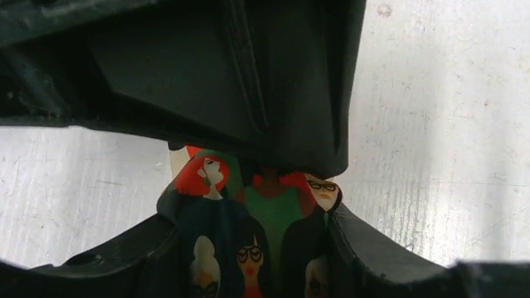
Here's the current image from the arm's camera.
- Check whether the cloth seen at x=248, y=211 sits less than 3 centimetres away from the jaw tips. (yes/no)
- no
